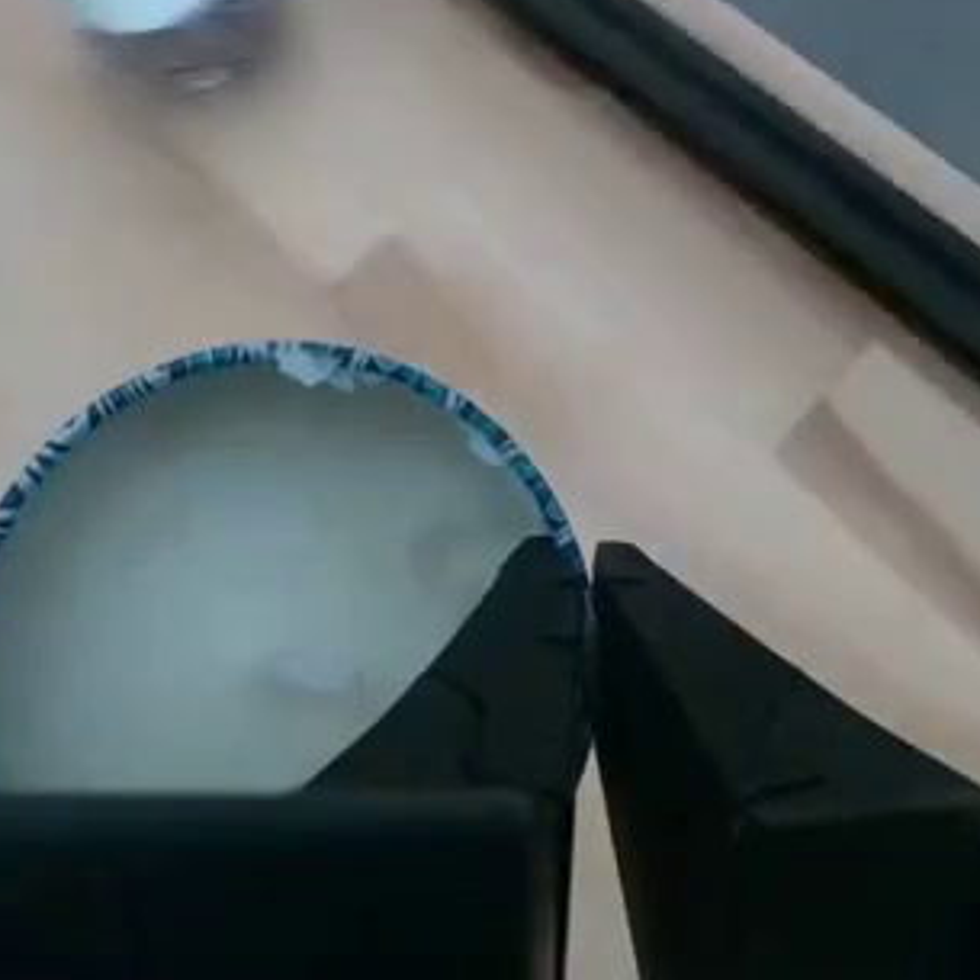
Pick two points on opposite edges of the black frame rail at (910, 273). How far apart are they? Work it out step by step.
Actual size ≈ 2.4 cm
Opposite edges: (887, 304), (948, 225)
Size in the image = √((948 - 887)² + (304 - 225)²) = 100 px
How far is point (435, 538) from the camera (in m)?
0.11
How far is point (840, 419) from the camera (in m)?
0.26
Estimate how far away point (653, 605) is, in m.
0.09
